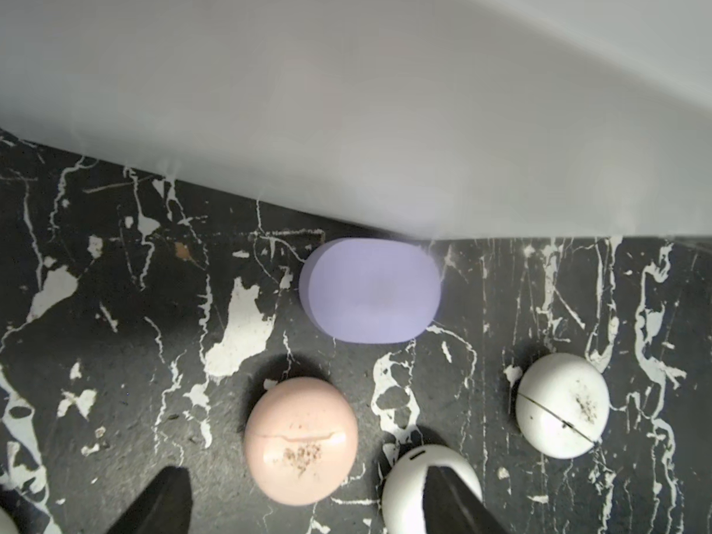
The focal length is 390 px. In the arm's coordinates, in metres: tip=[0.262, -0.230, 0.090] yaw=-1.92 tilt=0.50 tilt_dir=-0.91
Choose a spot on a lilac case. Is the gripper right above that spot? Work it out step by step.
Lilac case: pixel (367, 280)
Where the gripper would land: (258, 379)
Gap right in the picture ≈ 0.040 m
Gap up in the picture ≈ 0.042 m
Picture right, in the arm's axes = (cos(yaw), sin(yaw)) = (cos(-1.92), sin(-1.92)) = (-0.342, -0.940)
Picture up, in the arm's axes = (-sin(yaw), cos(yaw)) = (0.940, -0.342)
Move = gap right × picture right + gap up × picture up = 0.040 × (-0.342, -0.940) + 0.042 × (0.940, -0.342) = (0.026, -0.052) m
New position = tip + move = (0.262, -0.230) + (0.026, -0.052) = (0.288, -0.282) m
Length of the move = √(0.026² + (-0.052)²) = 0.058 m
Lined up (within 0.02 m)? 0.058 ≥ 0.02, so no
